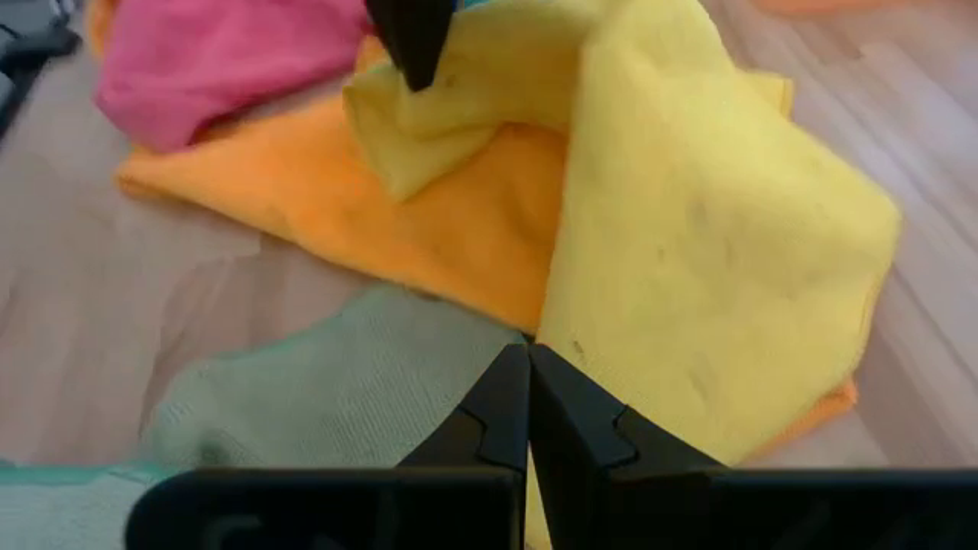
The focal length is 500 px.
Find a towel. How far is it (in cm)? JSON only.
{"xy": [327, 399], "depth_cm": 21.3}
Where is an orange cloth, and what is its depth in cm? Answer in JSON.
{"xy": [460, 243], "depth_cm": 23.8}
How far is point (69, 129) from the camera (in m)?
0.334
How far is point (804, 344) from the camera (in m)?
0.173
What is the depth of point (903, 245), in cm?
22.9
